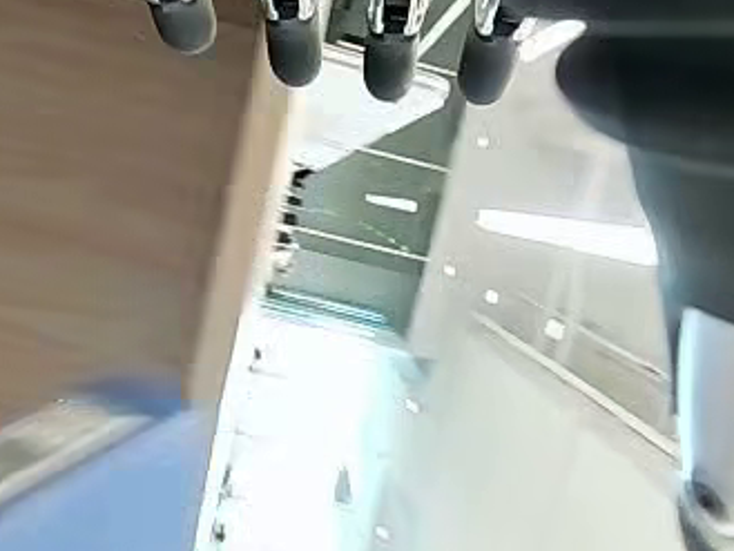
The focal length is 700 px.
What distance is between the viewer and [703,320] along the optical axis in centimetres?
6.3

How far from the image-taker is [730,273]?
58 mm

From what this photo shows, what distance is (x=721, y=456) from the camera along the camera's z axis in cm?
6.8

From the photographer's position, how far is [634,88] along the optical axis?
57 mm

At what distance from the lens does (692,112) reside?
0.177ft

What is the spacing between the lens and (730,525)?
0.071 meters

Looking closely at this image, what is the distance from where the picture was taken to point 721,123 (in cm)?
5.3

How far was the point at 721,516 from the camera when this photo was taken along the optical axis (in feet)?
0.235

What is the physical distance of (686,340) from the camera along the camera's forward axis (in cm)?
6.7
